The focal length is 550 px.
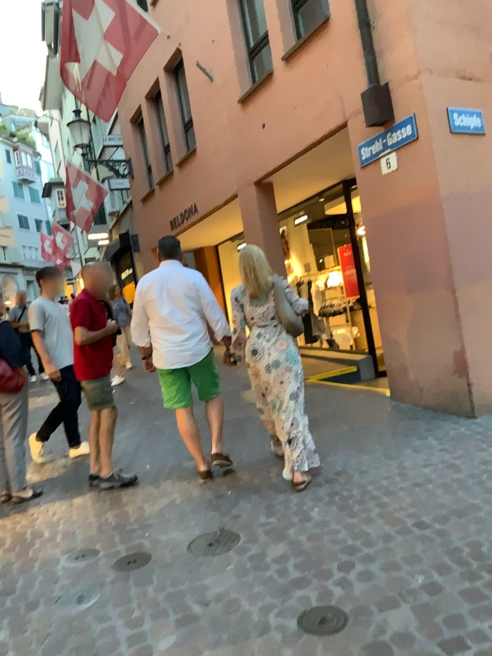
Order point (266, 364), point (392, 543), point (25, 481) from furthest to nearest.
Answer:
1. point (25, 481)
2. point (266, 364)
3. point (392, 543)

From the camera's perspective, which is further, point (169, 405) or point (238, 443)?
point (238, 443)

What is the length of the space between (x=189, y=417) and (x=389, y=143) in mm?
2803

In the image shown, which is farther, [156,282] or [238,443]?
[238,443]

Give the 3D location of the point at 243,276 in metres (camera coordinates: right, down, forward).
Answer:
(-0.01, -0.31, 3.82)

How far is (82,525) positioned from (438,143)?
3930 mm

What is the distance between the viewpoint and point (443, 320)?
4520mm

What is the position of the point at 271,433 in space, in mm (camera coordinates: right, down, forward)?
(180, 755, 3672)

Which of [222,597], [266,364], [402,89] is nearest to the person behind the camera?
[222,597]

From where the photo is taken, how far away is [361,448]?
412 centimetres

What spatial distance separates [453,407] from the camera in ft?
15.1

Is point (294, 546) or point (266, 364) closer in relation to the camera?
point (294, 546)

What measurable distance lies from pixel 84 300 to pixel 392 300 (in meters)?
2.69

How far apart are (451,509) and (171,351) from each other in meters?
2.01

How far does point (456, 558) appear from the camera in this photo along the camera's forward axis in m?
2.43

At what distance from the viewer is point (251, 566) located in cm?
263

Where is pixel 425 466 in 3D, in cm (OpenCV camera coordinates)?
(118, 95, 357)

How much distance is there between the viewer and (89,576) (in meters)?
2.77

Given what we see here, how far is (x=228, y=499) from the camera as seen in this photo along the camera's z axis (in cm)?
352

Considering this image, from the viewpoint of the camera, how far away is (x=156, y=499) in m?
3.70

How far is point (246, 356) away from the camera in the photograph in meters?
3.79

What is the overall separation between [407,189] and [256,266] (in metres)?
1.74

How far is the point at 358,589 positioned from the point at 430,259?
2.99 m
